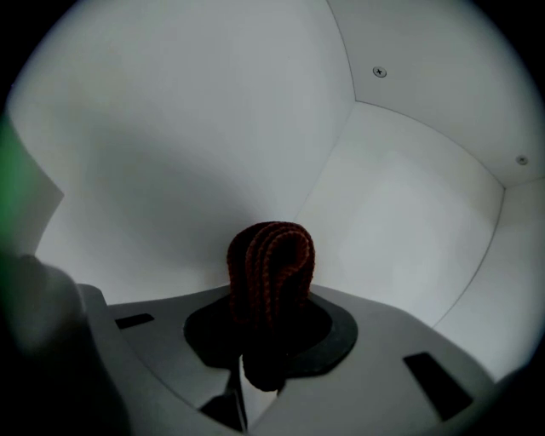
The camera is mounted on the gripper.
Input: How far away does the spot at pixel (x=300, y=161) sit from the point where this was shot?
1. 20 centimeters 2. 12 centimeters 3. 54 centimeters 4. 32 centimeters
Output: 2
Input: What distance separates the spot at pixel (x=347, y=282) from the camera?
1. 9 centimeters 2. 20 centimeters 3. 30 centimeters 4. 14 centimeters
Output: 4
Input: Does the spot at pixel (x=287, y=121) or the spot at pixel (x=352, y=261) sit farther from the camera?
1. the spot at pixel (x=287, y=121) 2. the spot at pixel (x=352, y=261)
Output: 2
Input: Say how far the spot at pixel (x=352, y=261) is from the spot at pixel (x=347, y=282).
Output: 3 centimeters.
